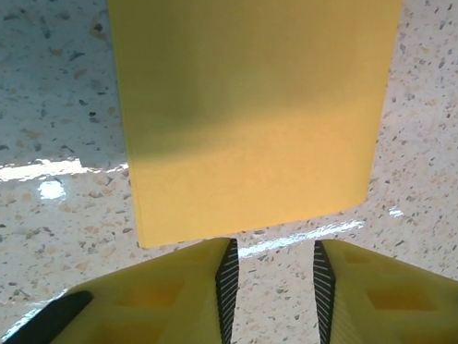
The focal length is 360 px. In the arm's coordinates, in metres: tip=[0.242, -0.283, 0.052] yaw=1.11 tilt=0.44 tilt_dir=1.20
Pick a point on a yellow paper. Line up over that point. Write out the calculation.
Yellow paper: at (254, 9)
Spot straight below the gripper: (227, 173)
Offset right in the image ≈ 0.012 m
Offset up in the image ≈ 0.055 m
Image right, in the arm's axes = (cos(yaw), sin(yaw)) = (cos(1.11), sin(1.11)) = (0.445, 0.896)
Image up, in the arm's axes = (-sin(yaw), cos(yaw)) = (-0.896, 0.445)
Move = offset right × image right + offset up × image up = 0.012 × (0.445, 0.896) + 0.055 × (-0.896, 0.445) = (-0.044, 0.035) m
Goal = tip + move = (0.242, -0.283) + (-0.044, 0.035) = (0.198, -0.248) m
Length of the move = √((-0.044)² + 0.035²) = 0.056 m
Lined up to begin with (within 0.02 m)? 0.056 ≥ 0.02, so no
